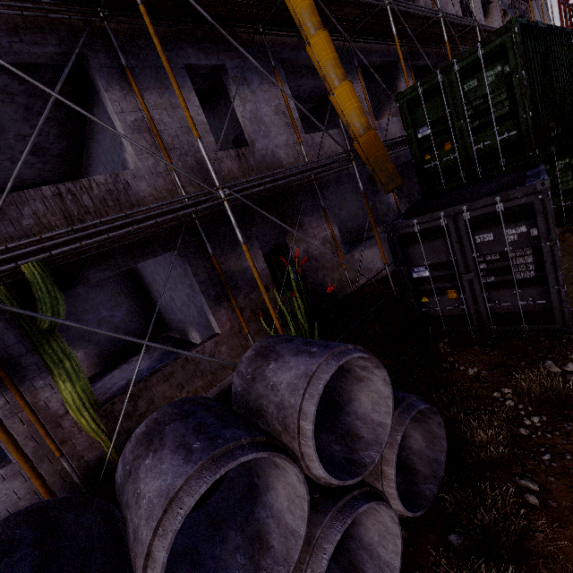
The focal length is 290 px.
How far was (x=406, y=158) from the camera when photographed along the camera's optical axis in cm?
1225

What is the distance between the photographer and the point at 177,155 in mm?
6449

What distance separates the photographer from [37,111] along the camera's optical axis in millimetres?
7266

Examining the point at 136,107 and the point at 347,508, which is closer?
the point at 347,508

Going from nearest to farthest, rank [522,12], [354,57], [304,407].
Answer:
[304,407] → [354,57] → [522,12]

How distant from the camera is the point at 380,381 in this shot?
295cm

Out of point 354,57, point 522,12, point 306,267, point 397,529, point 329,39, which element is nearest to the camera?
point 397,529

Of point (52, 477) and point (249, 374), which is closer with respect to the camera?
point (249, 374)

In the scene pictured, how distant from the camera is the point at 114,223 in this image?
4.12 metres

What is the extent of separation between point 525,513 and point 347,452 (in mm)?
1821

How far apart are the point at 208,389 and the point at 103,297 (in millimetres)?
8445

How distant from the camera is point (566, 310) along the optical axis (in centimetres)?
453

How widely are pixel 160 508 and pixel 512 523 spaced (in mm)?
3093

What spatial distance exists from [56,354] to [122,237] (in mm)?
2350

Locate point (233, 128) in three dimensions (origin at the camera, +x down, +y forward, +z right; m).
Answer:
(-5.53, 10.02, -1.86)

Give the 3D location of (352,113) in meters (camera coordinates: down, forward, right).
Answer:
(-3.26, 5.39, 1.24)

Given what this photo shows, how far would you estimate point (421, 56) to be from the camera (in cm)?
1348

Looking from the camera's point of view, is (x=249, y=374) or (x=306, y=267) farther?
(x=306, y=267)

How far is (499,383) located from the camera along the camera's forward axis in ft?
14.1

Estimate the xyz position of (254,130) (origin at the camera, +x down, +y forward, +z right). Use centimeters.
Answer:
(-421, 771, -86)

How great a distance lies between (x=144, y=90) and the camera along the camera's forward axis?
6.09 m

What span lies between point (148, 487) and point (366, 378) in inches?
85.5

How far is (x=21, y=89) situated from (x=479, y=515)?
35.4 feet
